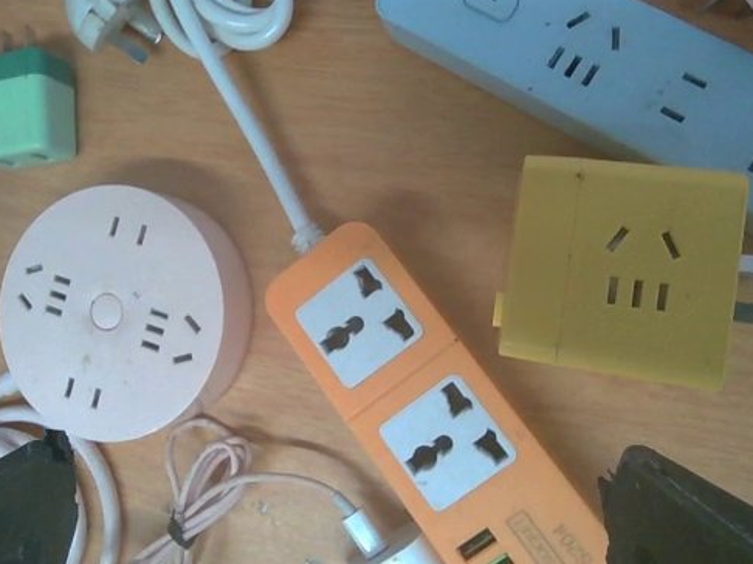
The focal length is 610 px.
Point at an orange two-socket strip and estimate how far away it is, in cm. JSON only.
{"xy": [512, 529], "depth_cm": 19.5}
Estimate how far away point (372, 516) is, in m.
0.235
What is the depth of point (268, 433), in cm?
24.7
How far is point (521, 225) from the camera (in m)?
0.173
